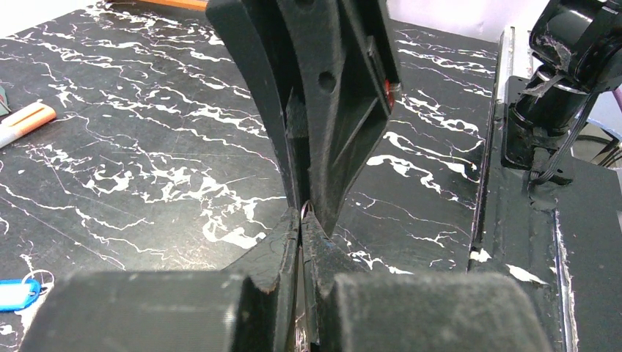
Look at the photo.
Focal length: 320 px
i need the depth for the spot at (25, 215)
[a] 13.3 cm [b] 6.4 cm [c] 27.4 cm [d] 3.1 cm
[c] 27.4 cm

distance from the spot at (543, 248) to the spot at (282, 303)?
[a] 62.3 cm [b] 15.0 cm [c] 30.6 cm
[c] 30.6 cm

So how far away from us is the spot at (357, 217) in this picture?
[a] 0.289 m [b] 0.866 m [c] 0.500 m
[a] 0.289 m

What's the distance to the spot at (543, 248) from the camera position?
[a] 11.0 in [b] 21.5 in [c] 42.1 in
[a] 11.0 in

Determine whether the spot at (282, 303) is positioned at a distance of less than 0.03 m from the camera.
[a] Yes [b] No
[b] No

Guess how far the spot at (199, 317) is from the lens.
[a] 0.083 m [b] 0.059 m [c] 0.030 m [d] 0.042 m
[c] 0.030 m

